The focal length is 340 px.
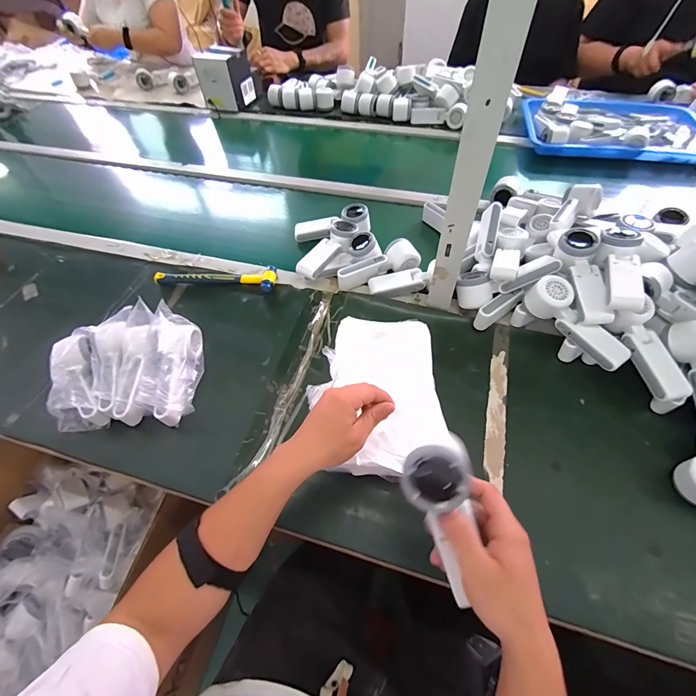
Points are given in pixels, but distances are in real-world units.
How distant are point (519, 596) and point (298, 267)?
1.866ft

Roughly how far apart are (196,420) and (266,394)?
0.379ft

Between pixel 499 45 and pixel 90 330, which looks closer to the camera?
pixel 499 45

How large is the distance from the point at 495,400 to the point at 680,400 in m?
0.241

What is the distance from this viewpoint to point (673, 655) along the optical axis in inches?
14.29

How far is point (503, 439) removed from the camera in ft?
1.616

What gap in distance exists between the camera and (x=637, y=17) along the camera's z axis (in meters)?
1.116

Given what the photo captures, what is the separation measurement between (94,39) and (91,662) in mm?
1892

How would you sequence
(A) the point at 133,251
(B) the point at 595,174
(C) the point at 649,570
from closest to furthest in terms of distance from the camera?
(C) the point at 649,570, (A) the point at 133,251, (B) the point at 595,174

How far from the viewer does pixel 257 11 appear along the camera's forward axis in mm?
1355

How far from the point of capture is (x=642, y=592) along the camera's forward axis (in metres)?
0.391

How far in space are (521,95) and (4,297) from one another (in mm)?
1482

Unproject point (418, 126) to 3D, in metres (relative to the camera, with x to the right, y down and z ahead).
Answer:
(0.218, -0.686, 1.050)

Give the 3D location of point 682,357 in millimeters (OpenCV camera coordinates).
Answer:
(470, 13, 475)

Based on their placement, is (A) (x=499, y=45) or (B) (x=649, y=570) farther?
(B) (x=649, y=570)

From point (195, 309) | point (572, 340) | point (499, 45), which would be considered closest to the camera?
point (499, 45)

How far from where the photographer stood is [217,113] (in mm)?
1164

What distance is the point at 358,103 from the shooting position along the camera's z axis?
3.539 ft

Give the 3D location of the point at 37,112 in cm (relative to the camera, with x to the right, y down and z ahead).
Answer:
(-115.8, -87.7, 127.8)

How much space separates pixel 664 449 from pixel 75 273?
1.117m

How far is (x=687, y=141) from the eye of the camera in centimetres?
87.3

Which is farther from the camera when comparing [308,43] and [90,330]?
[308,43]

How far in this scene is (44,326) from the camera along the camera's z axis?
0.687m
